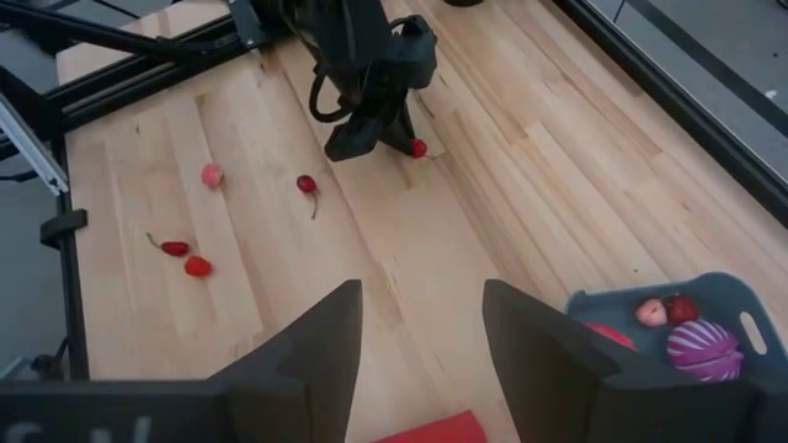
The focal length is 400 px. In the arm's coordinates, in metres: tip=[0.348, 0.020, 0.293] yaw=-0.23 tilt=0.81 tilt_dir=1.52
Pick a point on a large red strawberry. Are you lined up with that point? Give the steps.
Large red strawberry: at (680, 305)
Spot straight below the gripper: (461, 377)
Error right in the image ~ 0.204 m
Error up in the image ~ 0.058 m
Image right, in the arm's axes = (cos(yaw), sin(yaw)) = (cos(-0.23), sin(-0.23)) = (0.974, -0.228)
Image up, in the arm's axes = (-sin(yaw), cos(yaw)) = (0.228, 0.974)
Move = error right * image right + error up * image up = 0.204 * (0.974, -0.228) + 0.058 * (0.228, 0.974) = (0.212, 0.010) m
Goal = tip + move = (0.348, 0.020) + (0.212, 0.010) = (0.560, 0.030) m
Distance to move = sqrt(0.212**2 + 0.010**2) = 0.212 m
Lined up (within 0.02 m)? 0.212 >= 0.02, so no
